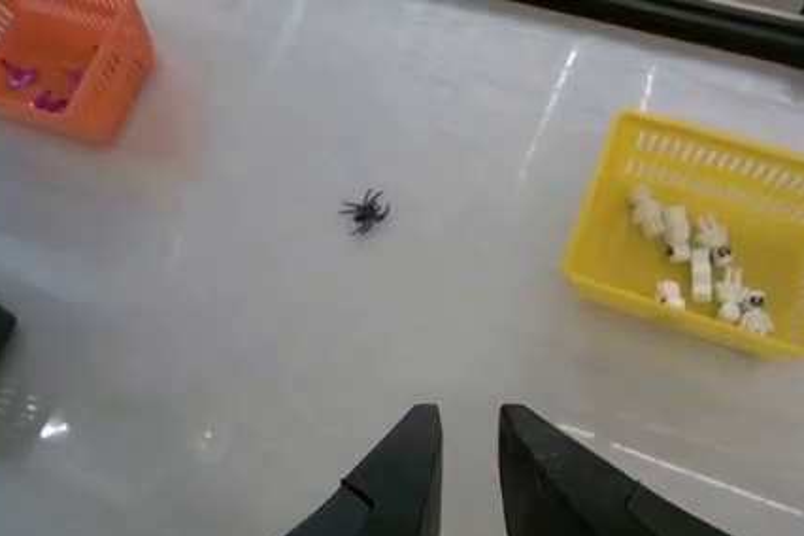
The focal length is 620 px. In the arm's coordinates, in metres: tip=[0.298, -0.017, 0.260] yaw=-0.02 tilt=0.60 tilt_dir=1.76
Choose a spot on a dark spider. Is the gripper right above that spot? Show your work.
Dark spider: pixel (367, 210)
Where the gripper would land: (505, 470)
Error right in the image ≈ -0.088 m
Error up in the image ≈ 0.173 m
Image right, in the arm's axes = (cos(yaw), sin(yaw)) = (cos(-0.02), sin(-0.02)) = (1.000, -0.020)
Image up, in the arm's axes = (-sin(yaw), cos(yaw)) = (0.020, 1.000)
Move = error right * image right + error up * image up = -0.088 * (1.000, -0.020) + 0.173 * (0.020, 1.000) = (-0.085, 0.175) m
Goal = tip + move = (0.298, -0.017) + (-0.085, 0.175) = (0.213, 0.158) m
Length of the move = sqrt((-0.085)^2 + 0.175^2) = 0.195 m
Lined up (within 0.02 m)? 0.195 >= 0.02, so no
